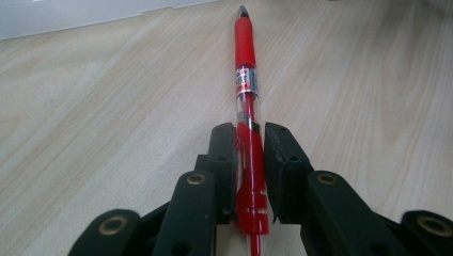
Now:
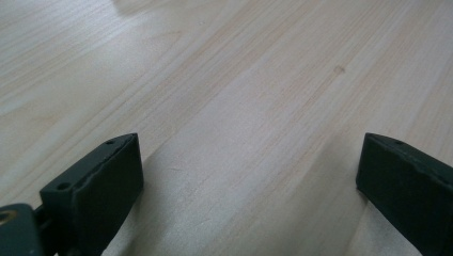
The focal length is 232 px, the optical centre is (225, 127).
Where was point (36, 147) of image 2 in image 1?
out of view
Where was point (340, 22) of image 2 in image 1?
[218, 88]
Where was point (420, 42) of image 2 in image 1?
[298, 106]
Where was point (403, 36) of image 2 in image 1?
[282, 100]
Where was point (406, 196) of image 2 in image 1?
on the gripper
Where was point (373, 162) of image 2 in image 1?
on the gripper
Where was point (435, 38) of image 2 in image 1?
[311, 101]
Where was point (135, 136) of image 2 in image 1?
on the gripper
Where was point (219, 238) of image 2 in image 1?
out of view
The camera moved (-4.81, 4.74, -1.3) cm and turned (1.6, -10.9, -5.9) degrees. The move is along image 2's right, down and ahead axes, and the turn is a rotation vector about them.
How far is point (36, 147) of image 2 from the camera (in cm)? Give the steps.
In image 1: out of view, so can't triangulate
Depth ~ 10.3 cm
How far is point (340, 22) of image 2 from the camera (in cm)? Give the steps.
In image 1: (218, 88)
Lens distortion: small
Without the rotation = (218, 88) rotated by (-1.6, 10.9, 5.9) degrees = (266, 96)
Shift in x = 266 - 340 = -74 px
Pixels from centre = 266 - 225 = 41 px
Depth = (focal length * move right - pixels from centre * move ahead) / shift = (232 * (-4.81) - 41 * (-1.3)) / (-74) = (-1115.92 - (-53.3)) / (-74) = -1062.62 / (-74) = 14.4 cm
